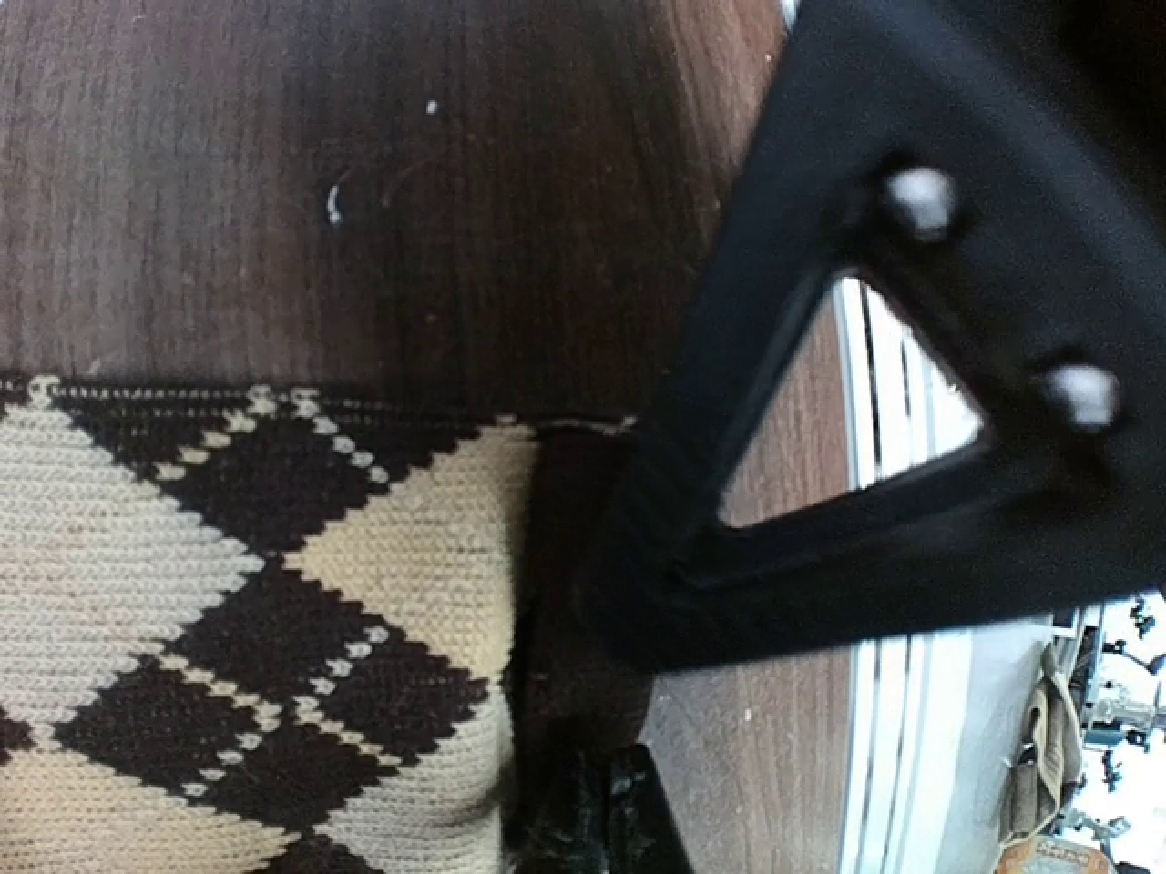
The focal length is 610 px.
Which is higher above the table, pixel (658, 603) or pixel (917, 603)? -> pixel (917, 603)
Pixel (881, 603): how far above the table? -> approx. 5.4cm
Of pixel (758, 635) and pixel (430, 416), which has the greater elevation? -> pixel (758, 635)
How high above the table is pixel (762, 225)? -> approx. 4.8cm
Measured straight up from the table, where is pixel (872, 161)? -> approx. 6.0cm
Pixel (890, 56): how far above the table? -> approx. 6.4cm
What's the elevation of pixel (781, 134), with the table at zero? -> approx. 5.2cm
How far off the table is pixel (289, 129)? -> approx. 0.0cm
